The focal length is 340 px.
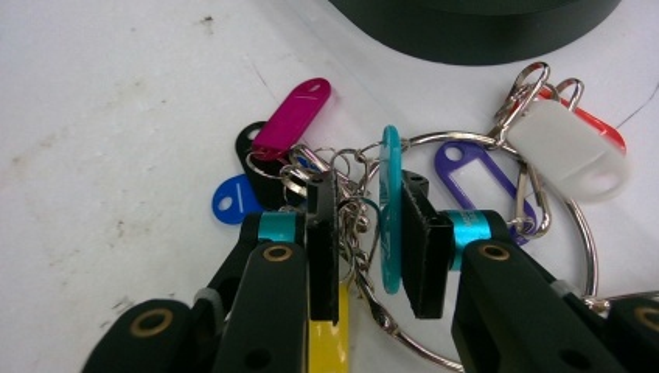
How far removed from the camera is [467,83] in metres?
0.149

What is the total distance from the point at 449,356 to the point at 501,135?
0.281 ft

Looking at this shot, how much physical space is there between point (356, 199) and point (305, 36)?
0.319 ft

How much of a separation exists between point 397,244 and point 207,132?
108mm

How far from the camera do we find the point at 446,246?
7.6cm

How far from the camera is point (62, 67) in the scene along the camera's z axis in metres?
0.184

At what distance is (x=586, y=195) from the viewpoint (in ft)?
0.417

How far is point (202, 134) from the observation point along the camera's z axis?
0.158m

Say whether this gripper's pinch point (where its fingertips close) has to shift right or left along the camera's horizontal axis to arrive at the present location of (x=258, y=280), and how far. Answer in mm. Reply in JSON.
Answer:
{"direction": "left", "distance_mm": 21}

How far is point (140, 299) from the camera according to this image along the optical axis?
0.450 feet

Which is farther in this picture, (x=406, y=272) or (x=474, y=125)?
(x=474, y=125)

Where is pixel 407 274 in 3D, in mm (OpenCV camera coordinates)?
(21, 23, 88)

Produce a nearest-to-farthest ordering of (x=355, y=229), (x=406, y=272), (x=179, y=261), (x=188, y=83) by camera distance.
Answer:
(x=406, y=272), (x=355, y=229), (x=179, y=261), (x=188, y=83)

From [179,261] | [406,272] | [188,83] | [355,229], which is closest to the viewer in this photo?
[406,272]

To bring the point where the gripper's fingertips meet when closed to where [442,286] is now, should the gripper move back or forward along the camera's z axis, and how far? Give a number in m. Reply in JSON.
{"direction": "back", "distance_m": 0.033}

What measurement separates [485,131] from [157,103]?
0.154 m

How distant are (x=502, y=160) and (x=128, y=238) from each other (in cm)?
16.1

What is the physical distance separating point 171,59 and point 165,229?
0.297ft

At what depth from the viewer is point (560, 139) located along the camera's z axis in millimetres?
129

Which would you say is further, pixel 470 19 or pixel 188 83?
pixel 188 83

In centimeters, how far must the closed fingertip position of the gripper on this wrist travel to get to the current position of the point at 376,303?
4.0

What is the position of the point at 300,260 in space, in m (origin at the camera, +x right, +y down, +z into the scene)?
(-0.006, 0.015, 0.066)

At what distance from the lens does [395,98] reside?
0.496 ft

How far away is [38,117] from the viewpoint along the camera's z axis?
175 millimetres

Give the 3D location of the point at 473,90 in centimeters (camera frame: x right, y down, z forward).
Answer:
(6.3, -4.2, 14.8)

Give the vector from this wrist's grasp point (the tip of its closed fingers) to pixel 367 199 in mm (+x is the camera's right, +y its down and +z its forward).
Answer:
(5, -1, 12)

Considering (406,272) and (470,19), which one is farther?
(470,19)
